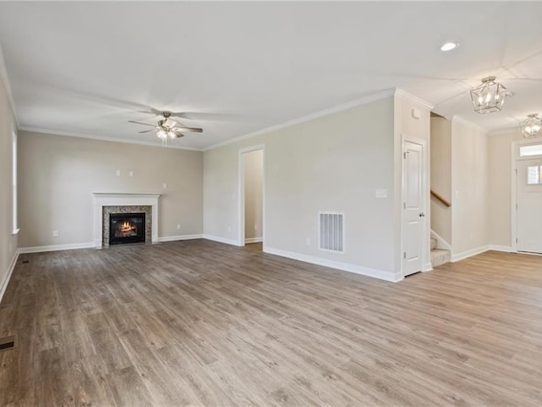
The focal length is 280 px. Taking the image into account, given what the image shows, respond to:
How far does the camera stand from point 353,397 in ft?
5.52

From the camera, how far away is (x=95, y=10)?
2227mm

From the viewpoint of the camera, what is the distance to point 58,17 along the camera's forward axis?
232cm

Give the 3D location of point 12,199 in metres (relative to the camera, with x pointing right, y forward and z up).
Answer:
(-4.48, 4.77, 0.07)

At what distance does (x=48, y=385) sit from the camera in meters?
1.74

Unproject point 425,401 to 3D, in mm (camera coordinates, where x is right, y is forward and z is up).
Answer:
(895, 1662, -1153)

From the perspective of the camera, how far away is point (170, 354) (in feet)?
6.99

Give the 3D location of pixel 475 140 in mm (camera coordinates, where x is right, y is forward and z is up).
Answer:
(4416, 6203, 1350)

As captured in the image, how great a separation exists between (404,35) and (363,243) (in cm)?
281

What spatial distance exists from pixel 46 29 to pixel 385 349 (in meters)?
3.99

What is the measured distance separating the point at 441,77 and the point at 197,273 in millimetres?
4350

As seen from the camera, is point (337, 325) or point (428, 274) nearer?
point (337, 325)

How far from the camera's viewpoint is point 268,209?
6211mm

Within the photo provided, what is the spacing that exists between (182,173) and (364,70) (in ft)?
20.0

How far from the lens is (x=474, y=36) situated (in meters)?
2.67

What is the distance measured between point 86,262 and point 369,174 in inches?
207

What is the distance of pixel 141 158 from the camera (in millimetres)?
7470

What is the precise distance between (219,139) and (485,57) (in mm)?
5565

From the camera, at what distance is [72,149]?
21.3ft

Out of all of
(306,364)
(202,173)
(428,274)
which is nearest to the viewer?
(306,364)

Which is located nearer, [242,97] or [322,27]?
[322,27]

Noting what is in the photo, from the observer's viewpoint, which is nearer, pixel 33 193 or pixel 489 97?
pixel 489 97

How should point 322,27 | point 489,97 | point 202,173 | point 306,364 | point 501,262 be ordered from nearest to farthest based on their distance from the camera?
point 306,364 < point 322,27 < point 489,97 < point 501,262 < point 202,173
